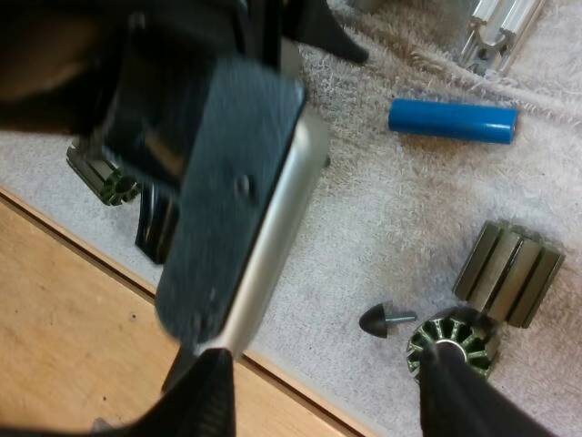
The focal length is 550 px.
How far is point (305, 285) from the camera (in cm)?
34.6
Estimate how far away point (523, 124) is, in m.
0.29
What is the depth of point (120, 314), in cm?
40.9
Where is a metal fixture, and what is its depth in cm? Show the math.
Position in the image: (461, 330)
Endpoints: (408, 345), (499, 341)
Apparent size = sqrt((499 - 408)^2 + (345 - 341)^2) = 91 px
Real size ≈ 4.7 cm
Depth = focal length * real size / apparent size = 550 * 4.7 / 91 = 28.4 cm
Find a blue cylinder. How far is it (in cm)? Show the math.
Position in the image: (449, 120)
Endpoints: (388, 115), (515, 126)
Apparent size = sqrt((515 - 388)^2 + (126 - 115)^2) = 127 px
Real size ≈ 6.5 cm
Depth = focal length * real size / apparent size = 550 * 6.5 / 127 = 28.1 cm
